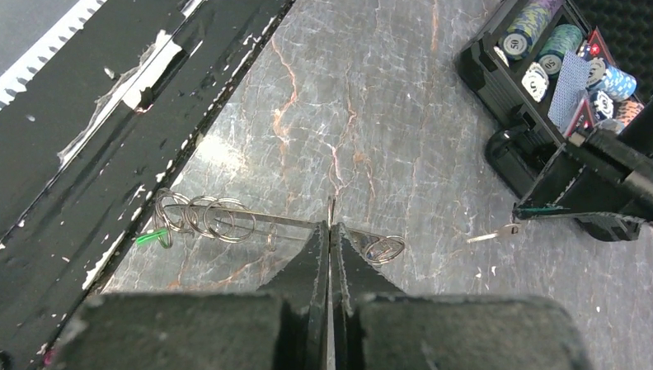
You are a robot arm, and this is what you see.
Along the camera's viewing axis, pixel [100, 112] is 27.6 cm out.
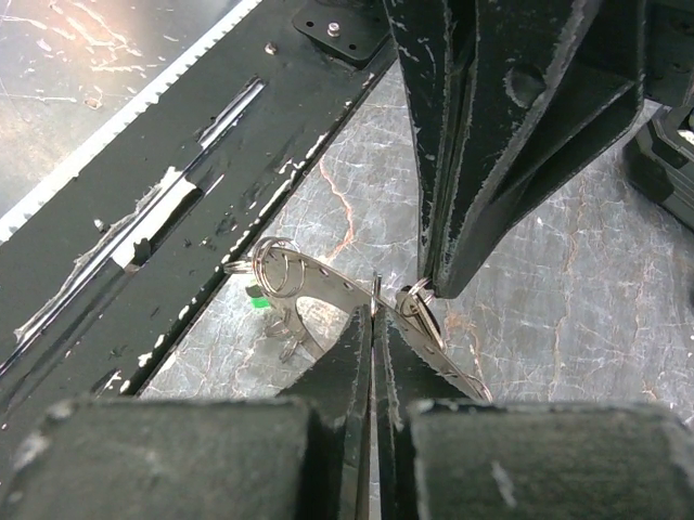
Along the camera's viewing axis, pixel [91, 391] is 26.3 cm out.
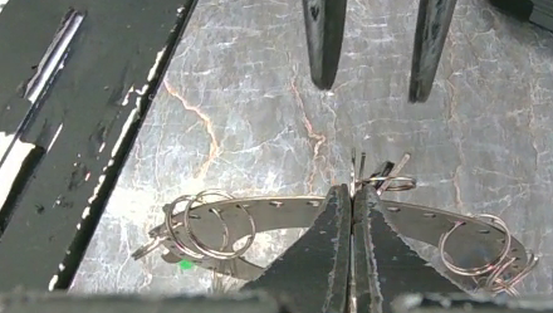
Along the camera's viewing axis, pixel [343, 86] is 36.2 cm out.
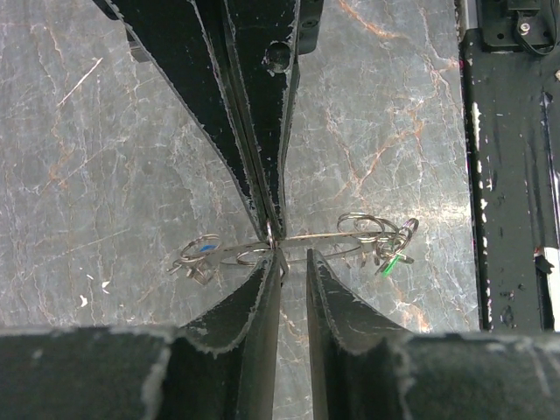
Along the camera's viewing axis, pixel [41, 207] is 38.6 cm out.
